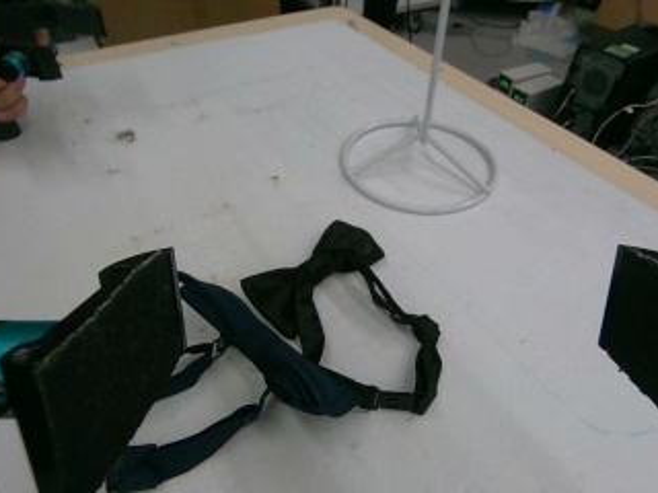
Which is nearer in depth, the blue strap seen at column 266, row 360 or pixel column 550, row 288? Answer: The blue strap seen at column 266, row 360.
Which is nearer in depth, pixel column 488, row 27 or pixel column 134, row 210? Answer: Pixel column 134, row 210.
Which is nearer in depth, pixel column 420, row 424 or pixel column 202, row 198? Answer: Pixel column 420, row 424.
